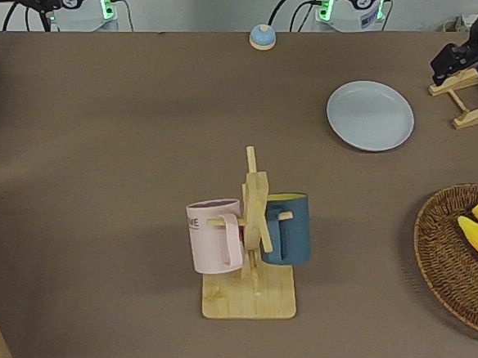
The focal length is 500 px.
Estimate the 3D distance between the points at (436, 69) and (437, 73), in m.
0.010
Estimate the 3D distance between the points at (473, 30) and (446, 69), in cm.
7.3
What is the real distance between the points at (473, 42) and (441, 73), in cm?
7.2
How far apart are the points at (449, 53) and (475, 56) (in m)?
0.048
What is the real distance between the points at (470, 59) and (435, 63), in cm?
5.3
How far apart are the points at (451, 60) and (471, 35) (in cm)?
4.9
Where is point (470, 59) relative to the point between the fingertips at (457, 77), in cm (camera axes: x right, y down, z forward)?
-1.8, -2.2, -8.3
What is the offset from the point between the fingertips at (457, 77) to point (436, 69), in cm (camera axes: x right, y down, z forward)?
-6.4, -0.8, -6.0
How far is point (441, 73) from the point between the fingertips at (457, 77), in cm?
9.1
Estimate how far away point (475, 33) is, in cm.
79.5
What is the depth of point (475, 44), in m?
0.800
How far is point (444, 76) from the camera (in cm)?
86.1
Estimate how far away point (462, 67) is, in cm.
84.0
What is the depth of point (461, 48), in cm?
81.9
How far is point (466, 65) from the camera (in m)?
0.838
